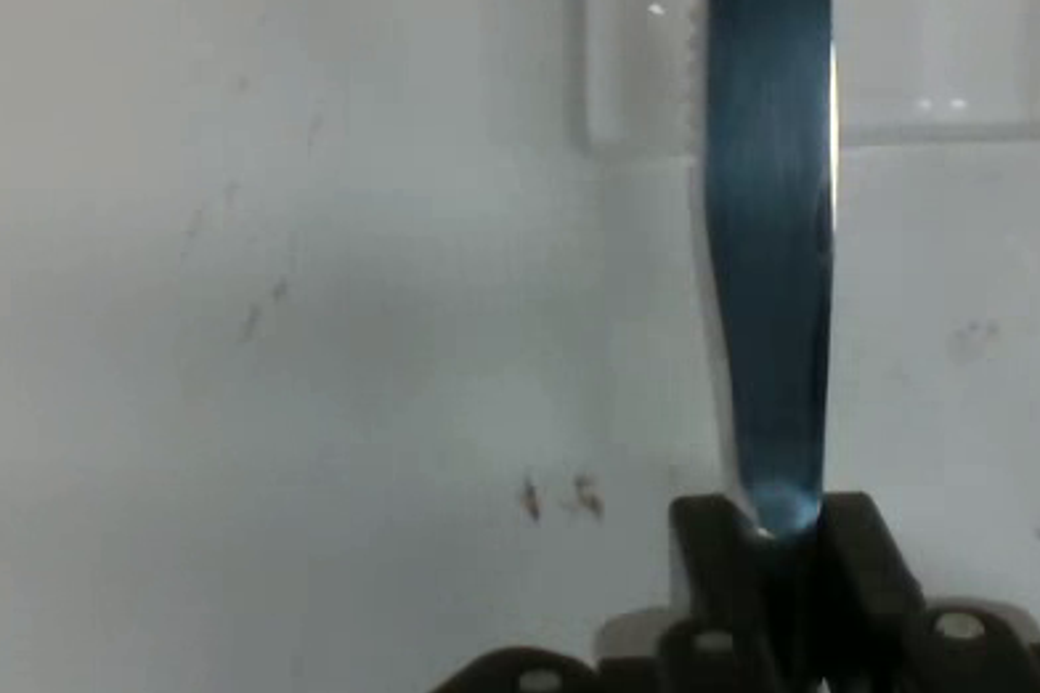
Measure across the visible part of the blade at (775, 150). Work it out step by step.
Real span ≈ 1.4 cm
Endpoints: (701, 150), (834, 150)
Span in the image = 834 - 701 = 133 px
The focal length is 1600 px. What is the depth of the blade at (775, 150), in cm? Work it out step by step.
Distance from the camera = focal length * real span / span in the image = 1600 * 1.4 / 133 = 16.8 cm
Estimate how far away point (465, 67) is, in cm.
26.5
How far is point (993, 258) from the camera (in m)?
0.244
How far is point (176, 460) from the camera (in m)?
0.277
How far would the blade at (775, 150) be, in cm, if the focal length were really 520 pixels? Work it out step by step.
Distance from the camera = focal length * real span / span in the image = 520 * 1.4 / 133 = 5.5 cm
